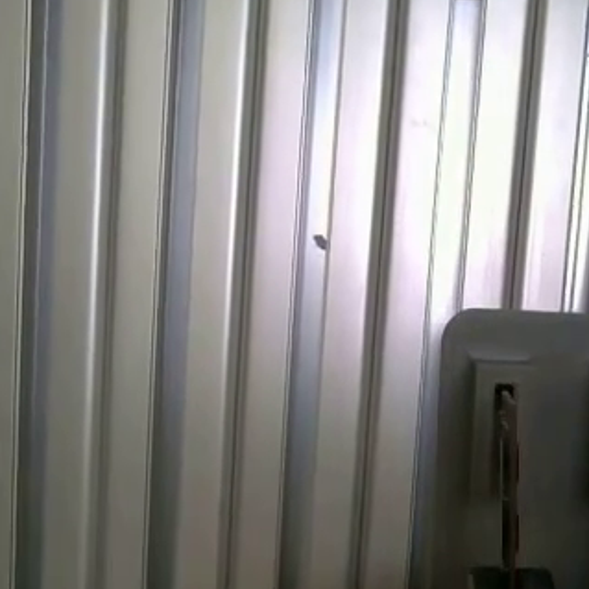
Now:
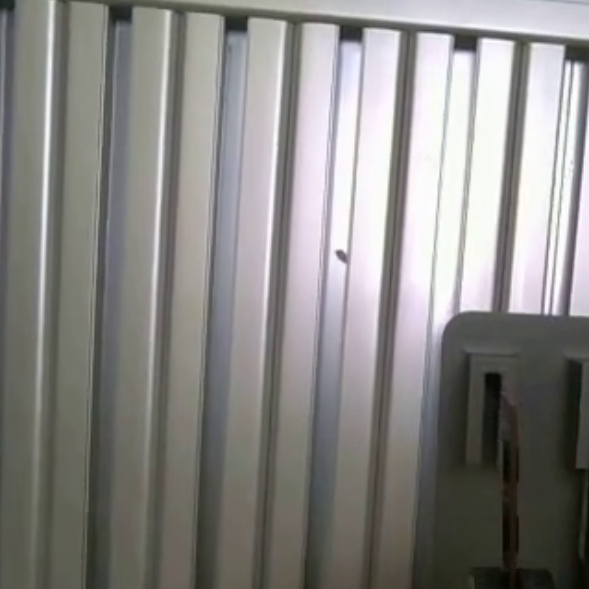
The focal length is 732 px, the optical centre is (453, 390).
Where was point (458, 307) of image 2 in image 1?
[461, 303]
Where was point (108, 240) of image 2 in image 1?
[36, 221]
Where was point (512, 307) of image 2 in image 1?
[525, 303]
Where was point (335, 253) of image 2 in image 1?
[312, 238]
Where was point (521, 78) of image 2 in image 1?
[537, 26]
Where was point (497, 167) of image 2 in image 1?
[508, 133]
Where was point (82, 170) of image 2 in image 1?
[4, 136]
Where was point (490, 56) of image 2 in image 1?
out of view
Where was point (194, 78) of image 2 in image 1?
[141, 24]
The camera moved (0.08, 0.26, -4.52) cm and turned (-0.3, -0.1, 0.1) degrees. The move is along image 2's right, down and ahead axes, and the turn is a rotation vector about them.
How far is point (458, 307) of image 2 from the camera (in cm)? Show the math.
Match in image 1: (461, 303)
Lens distortion: small
With the camera's turn undone = (461, 303) rotated by (0.3, 0.1, -0.1) degrees = (462, 299)
Disparity in y = 299 - 307 = -8 px, too small to triangulate
Estimated depth ≈ 26.0 cm
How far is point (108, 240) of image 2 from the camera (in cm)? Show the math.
Match in image 1: (36, 221)
Lens distortion: small
With the camera's turn undone = (36, 221) rotated by (0.3, 0.1, -0.1) degrees = (37, 218)
Disparity in x = 37 - 108 = -71 px
Pixels from centre = 37 - 453 = -416 px
Depth = (focal length × move right - pixels from centre × move ahead) / disparity = (732 × 0.08 - (-416) × (-4.52)) / (-71) = (58.56 - 1880.32) / (-71) = -1821.76 / (-71) = 25.7 cm
